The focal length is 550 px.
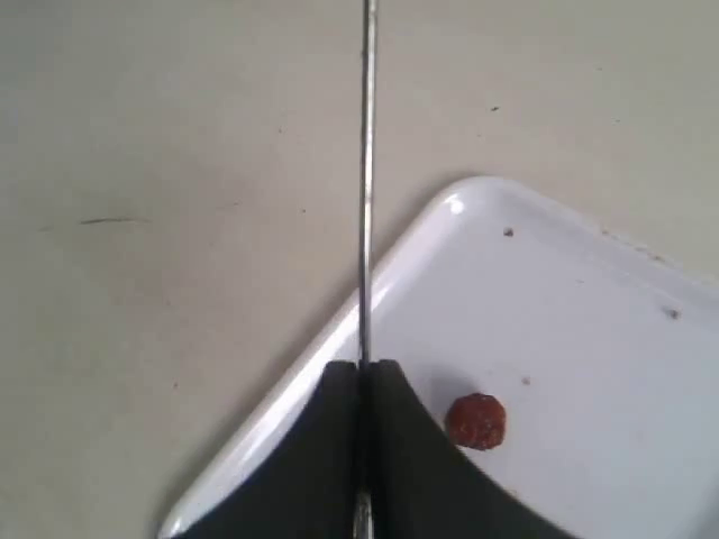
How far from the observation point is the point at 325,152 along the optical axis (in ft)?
1.185

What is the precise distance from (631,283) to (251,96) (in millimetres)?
290

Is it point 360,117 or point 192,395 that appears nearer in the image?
point 192,395

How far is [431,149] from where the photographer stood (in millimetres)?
331

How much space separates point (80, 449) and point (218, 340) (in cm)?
10.1

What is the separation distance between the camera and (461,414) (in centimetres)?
23.5

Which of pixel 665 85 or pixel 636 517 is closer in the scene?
pixel 636 517

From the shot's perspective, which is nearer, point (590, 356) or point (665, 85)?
point (590, 356)

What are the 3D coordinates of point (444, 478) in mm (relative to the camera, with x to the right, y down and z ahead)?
(11, 31, 74)

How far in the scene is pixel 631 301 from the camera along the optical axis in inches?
9.87

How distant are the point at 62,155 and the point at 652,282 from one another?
447 millimetres

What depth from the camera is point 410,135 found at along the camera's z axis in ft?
1.120

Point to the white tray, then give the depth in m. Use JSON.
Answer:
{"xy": [584, 338], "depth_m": 0.250}

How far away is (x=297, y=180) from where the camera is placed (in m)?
0.359

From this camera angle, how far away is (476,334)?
26.8 cm

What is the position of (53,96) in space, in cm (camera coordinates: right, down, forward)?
(-28.0, -14.0, 51.5)

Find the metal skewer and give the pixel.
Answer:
(367,168)

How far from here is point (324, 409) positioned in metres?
0.094

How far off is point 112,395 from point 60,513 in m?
0.066
